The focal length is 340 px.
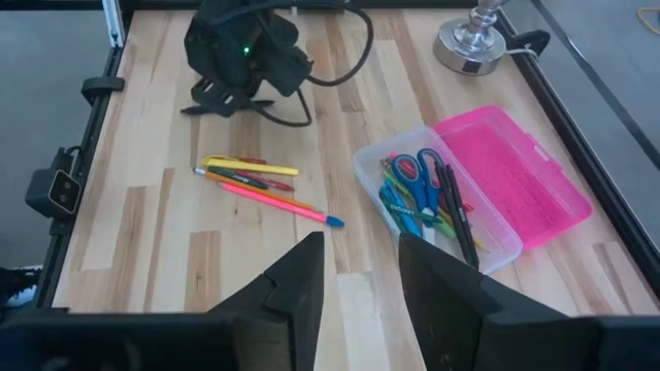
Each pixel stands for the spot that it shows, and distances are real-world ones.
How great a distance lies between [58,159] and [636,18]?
348.7 cm

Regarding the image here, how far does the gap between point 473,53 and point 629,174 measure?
5.457 feet

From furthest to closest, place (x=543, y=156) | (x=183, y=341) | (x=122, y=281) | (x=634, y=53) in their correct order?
(x=634, y=53) > (x=543, y=156) > (x=122, y=281) > (x=183, y=341)

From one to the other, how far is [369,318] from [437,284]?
336 millimetres

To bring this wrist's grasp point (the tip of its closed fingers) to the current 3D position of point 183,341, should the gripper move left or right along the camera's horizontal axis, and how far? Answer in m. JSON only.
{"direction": "left", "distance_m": 0.027}

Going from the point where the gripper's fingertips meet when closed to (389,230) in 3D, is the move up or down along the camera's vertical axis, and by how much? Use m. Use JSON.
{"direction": "down", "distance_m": 0.037}

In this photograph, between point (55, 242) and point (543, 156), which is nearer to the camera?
point (55, 242)

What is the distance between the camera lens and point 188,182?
45.8 cm

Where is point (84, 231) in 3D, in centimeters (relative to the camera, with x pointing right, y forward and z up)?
(-30.7, 41.2, -5.3)

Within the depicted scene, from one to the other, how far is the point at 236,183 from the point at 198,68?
6.49 inches

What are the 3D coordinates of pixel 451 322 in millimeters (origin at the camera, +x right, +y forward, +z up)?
(25, 70, -28)

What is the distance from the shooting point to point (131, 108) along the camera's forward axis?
20.39 inches

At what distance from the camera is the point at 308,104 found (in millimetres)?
550

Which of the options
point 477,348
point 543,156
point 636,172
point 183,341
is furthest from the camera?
point 636,172

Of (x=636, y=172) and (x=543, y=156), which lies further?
(x=636, y=172)

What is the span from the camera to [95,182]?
17.61 inches

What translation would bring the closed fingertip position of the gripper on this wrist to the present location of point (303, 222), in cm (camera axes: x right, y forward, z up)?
(-4.6, 33.2, -2.6)

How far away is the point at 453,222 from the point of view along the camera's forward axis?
0.43 meters

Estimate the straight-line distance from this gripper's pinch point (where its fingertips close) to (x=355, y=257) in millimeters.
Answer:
321

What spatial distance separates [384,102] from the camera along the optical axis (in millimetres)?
564

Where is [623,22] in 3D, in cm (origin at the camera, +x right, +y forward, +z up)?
(210.3, 239.5, 119.7)

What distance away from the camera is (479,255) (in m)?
0.43

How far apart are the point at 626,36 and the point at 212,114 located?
301.0 centimetres

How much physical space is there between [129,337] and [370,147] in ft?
1.46

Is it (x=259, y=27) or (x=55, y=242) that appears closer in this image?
(x=259, y=27)

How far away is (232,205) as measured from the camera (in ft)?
1.46

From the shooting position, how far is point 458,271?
77mm
